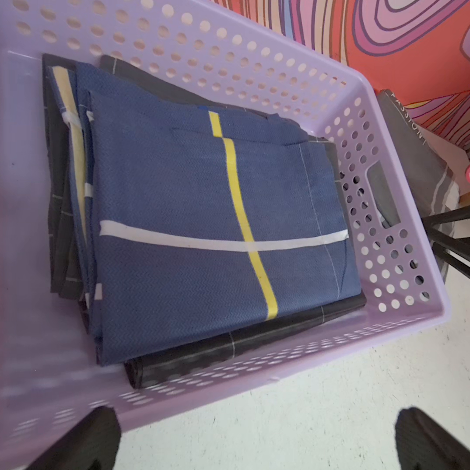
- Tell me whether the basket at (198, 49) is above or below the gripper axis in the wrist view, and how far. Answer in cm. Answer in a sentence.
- In the eye-in-hand camera, the up/down gap between the gripper's aim and the basket is 12.3 centimetres up.
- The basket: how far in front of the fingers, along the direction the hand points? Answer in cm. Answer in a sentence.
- Measured along the approach axis, the fingertips are short of the basket by 23.1 centimetres.
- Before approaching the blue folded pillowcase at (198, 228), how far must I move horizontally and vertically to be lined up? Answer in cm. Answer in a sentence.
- The gripper is lined up with the blue folded pillowcase once it moves 3.9 centimetres to the left and 1.4 centimetres up.
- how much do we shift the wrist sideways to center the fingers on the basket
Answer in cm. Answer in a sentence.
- For the fingers to line up with the basket, the hand should shift 4.7 centimetres to the left.
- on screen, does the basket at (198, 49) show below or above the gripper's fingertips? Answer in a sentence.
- In the photo, the basket at (198, 49) is above the gripper's fingertips.
